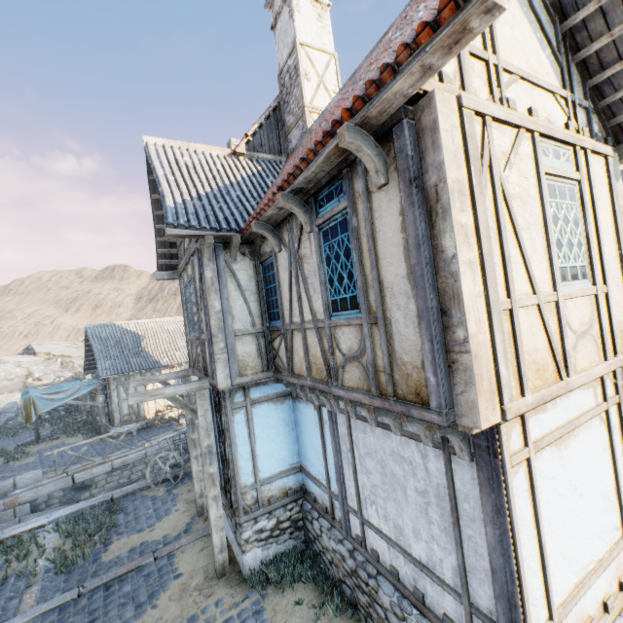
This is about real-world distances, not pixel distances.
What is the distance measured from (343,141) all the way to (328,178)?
1006 mm

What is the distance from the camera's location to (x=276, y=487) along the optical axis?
23.2 ft

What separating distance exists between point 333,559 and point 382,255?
19.4 feet

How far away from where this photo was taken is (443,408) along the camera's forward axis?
112 inches

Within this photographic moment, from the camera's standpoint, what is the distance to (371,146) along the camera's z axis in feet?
10.2

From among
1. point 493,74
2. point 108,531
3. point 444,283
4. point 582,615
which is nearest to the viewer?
point 444,283

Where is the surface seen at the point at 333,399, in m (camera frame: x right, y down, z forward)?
(0.35, 1.40, 4.93)

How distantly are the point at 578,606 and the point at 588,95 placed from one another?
662 cm

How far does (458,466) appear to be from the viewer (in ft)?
11.5

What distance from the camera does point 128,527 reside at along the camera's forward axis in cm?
871

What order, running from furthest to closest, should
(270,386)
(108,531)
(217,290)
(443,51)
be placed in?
1. (108,531)
2. (270,386)
3. (217,290)
4. (443,51)

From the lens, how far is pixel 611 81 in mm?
4387

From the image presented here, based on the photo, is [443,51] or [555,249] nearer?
[443,51]

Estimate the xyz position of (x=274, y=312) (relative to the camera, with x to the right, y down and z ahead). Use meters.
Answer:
(-0.75, 0.03, 6.27)

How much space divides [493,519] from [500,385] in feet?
4.91

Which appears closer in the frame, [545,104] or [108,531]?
[545,104]

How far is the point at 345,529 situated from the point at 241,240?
5920mm

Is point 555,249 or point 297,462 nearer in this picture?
point 555,249

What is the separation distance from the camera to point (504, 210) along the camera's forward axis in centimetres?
312

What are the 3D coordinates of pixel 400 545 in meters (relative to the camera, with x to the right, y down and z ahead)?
(1.29, 3.39, 4.52)

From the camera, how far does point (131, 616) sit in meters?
5.87

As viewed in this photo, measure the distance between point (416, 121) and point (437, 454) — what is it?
12.0ft

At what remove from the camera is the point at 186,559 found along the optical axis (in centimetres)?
718
